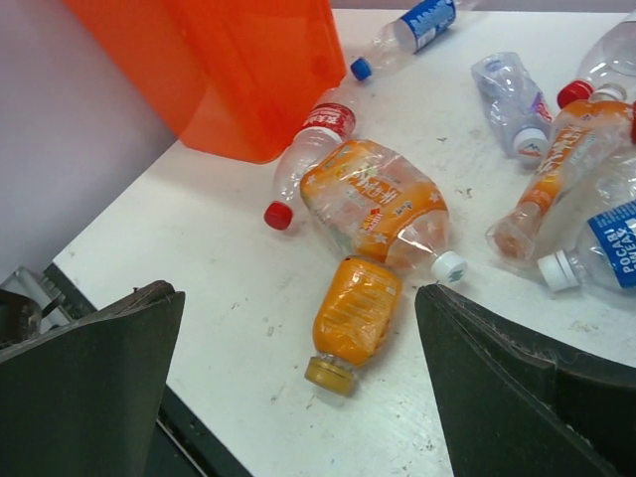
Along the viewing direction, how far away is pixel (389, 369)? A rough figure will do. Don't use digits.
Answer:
thirty-eight centimetres
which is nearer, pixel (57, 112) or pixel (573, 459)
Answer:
pixel (573, 459)
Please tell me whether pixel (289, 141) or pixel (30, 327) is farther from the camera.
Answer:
pixel (289, 141)
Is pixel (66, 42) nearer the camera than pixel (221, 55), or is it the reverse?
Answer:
pixel (221, 55)
